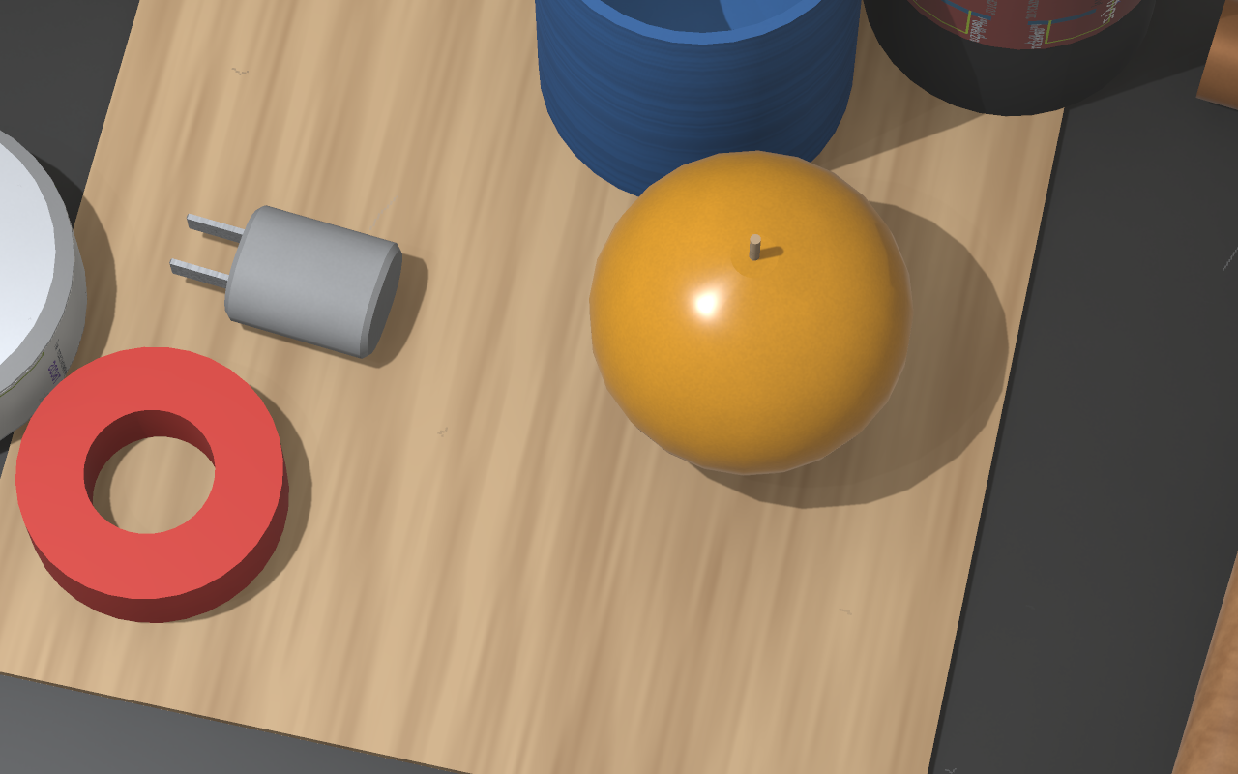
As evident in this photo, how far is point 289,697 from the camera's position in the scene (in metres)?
1.049

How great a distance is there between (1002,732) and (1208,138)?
167 millimetres

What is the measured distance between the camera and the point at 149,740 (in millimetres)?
1048

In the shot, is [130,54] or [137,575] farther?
[130,54]

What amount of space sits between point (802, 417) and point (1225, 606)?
0.377 ft

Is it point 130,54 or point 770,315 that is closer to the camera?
point 770,315

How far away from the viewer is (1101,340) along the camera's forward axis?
42.69 inches

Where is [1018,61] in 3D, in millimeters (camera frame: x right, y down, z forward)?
(99, -81, 1072)

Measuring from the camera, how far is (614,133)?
3.498 feet

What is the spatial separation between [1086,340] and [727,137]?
107 millimetres

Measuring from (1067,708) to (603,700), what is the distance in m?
0.113

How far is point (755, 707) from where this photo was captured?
1.048 metres

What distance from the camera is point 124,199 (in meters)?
1.096

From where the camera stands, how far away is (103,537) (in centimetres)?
104.4

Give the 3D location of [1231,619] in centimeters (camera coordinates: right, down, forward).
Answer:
(14.7, 5.6, 103.6)

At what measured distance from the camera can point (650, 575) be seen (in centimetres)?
106.0
